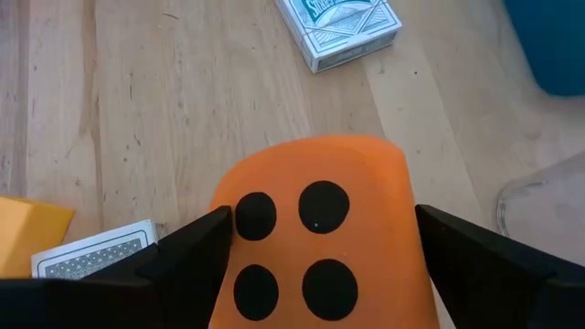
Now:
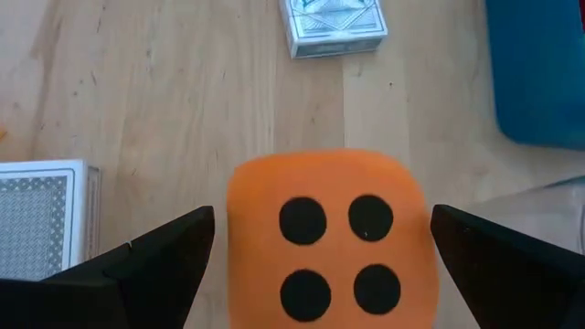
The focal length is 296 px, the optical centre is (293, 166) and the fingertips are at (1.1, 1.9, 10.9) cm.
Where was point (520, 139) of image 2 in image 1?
[567, 94]
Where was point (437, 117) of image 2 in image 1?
[472, 93]
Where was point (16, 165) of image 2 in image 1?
[92, 239]
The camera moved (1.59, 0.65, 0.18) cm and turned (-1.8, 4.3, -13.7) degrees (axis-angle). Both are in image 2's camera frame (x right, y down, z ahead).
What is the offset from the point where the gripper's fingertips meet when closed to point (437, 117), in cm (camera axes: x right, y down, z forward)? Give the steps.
In image 1: (472, 93)
Lens distortion: small
With the camera's turn undone = (472, 93) rotated by (1.8, -4.3, 13.7) degrees = (457, 127)
Parallax in x = 457 − 437 = 20 px
Pixels from centre = 457 − 293 = 164 px
Depth = (focal length × move right − pixels from centre × move ahead) ÷ parallax = (296 × 1.59 − 164 × 0.18) ÷ 20 = (470.64 − 29.52) ÷ 20 = 441.12 ÷ 20 = 22.1 cm
Right of the camera = (x − centre x) × depth ÷ focal length = (437 − 293) × 22.1 ÷ 296 = 10.8 cm
Down from the camera = (y − centre y) × depth ÷ focal length = (117 − 166) × 22.1 ÷ 296 = -3.7 cm
Offset = (right, down, depth) − fingertips = (10.8, -3.7, 22.1) − (1.1, 1.9, 10.9) = (9.7, -5.6, 11.2) cm
If I closed now, would that point be between the fingertips? no
